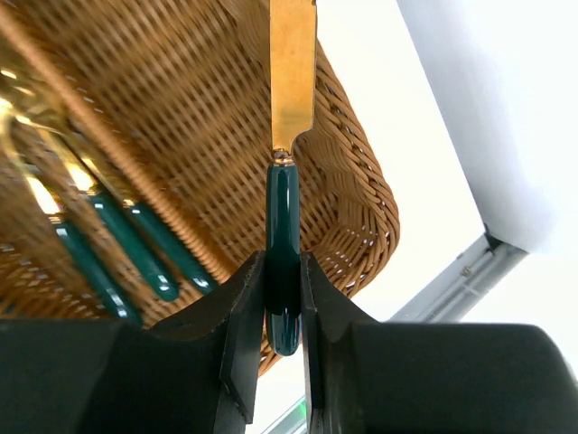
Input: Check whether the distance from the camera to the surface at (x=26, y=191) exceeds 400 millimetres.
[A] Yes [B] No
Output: B
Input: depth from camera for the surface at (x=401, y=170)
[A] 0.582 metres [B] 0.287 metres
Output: B
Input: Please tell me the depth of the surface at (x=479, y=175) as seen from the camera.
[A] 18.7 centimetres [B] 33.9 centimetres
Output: B
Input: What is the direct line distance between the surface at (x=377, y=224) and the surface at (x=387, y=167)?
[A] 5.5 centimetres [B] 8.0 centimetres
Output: B
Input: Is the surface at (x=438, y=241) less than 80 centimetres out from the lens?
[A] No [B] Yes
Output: B
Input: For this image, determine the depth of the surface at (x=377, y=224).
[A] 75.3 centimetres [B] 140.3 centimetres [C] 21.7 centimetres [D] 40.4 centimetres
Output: C
